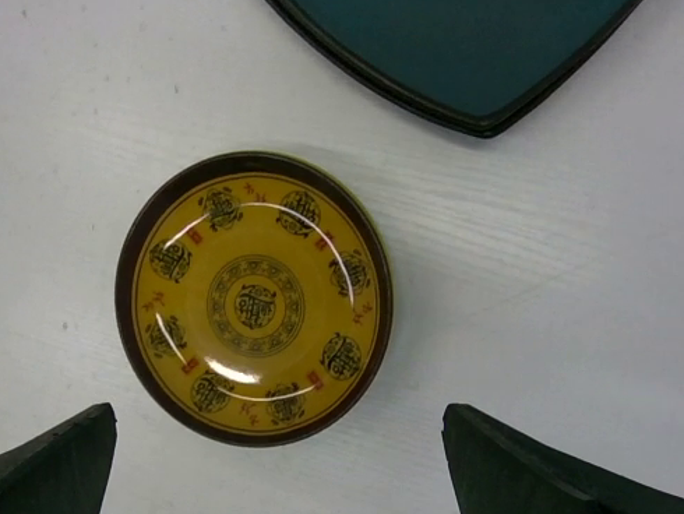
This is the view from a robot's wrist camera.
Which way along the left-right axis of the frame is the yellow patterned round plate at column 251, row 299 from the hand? left
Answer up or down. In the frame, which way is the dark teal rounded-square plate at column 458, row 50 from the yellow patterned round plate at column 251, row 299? up
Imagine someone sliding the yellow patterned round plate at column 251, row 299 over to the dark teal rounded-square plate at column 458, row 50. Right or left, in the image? right
